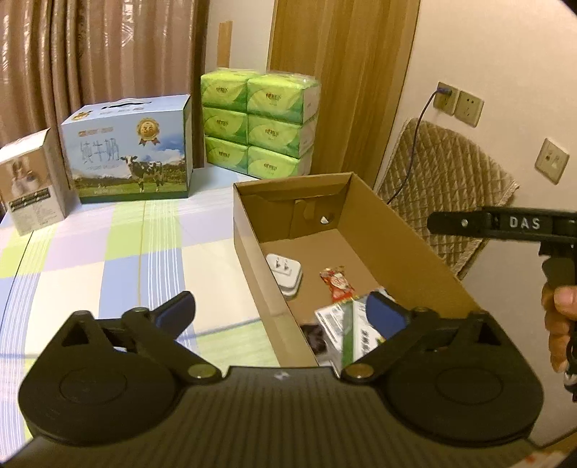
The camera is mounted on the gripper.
(1) which is deeper the spot at pixel 483,115 or the spot at pixel 75,238
Solution: spot at pixel 483,115
(2) Estimate the distance that separates the spot at pixel 483,115 and the spot at pixel 153,160. (in millimeters)
Solution: 838
(3) Between the quilted tan cushion seen at 447,187 and the wooden panel seen at 343,83, how far is it? (in millimeters)
Solution: 422
(4) is the wooden panel seen at 343,83 behind the spot at pixel 407,171 depth-wise
Solution: Nope
(5) Could you tell me how far apart the spot at pixel 360,100 and the spot at pixel 407,171 really are? (in millimeters)
Solution: 268
(6) Would the spot at pixel 431,180 be farther from the viewpoint than the spot at pixel 81,95?
Solution: Nope
(7) I'd like to know the distance between the spot at pixel 431,180 and the spot at pixel 81,95. (in millimeters)
Solution: 1543
(8) For this image, is the quilted tan cushion seen at 447,187 less than 1000 mm away from the camera?
Solution: Yep
